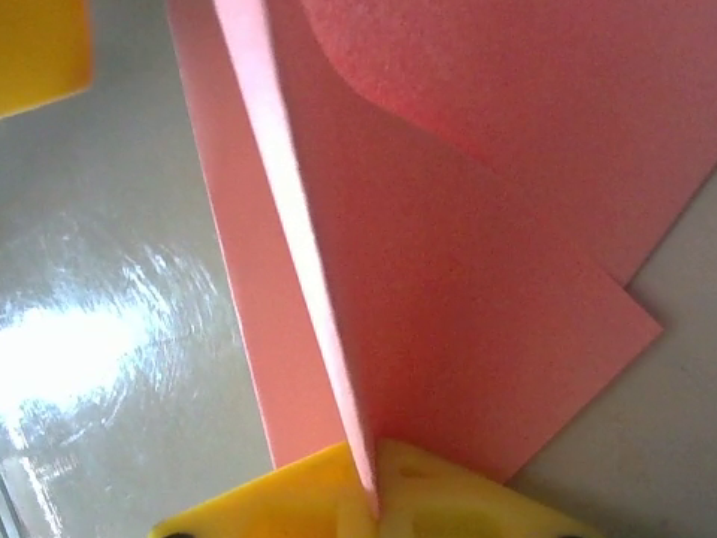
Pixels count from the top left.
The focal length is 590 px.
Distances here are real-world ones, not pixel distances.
Between the spot at (420,272) and the spot at (150,139), what's the distance?
8.4 centimeters
distance from camera to the spot at (218,520)?
6.7 centimeters
Tell me how far into the scene the spot at (599,186) sits, measured from the camera.
6.4 centimeters
Please give distance of the spot at (599,186) from the spot at (20,274).
21.3 centimeters
Report the depth value at the spot at (218,474).
13.8 centimeters
Which sits further from the lens, the spot at (577,214) or the spot at (150,139)?
the spot at (150,139)
Looking at this photo, is the spot at (420,272) or the spot at (20,274) farther from where the picture was taken?
the spot at (20,274)
